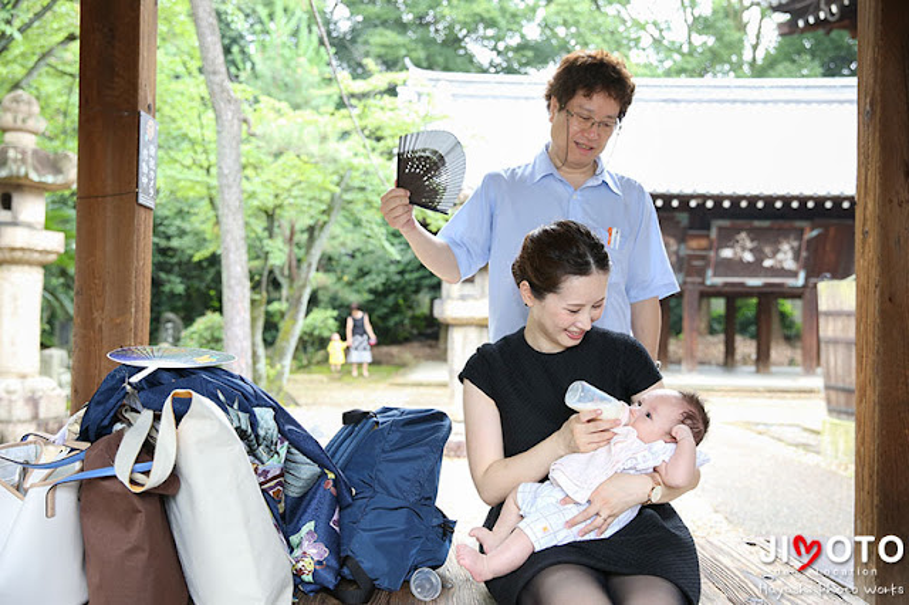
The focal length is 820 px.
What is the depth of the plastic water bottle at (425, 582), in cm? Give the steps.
Opposite edges: (425, 567), (425, 602)
Physical span ≈ 8.0 cm
Span in pixels = 602 - 567 = 35 px
Depth = focal length · physical span / span in pixels = 820 · 8.0 / 35 = 187.4 cm
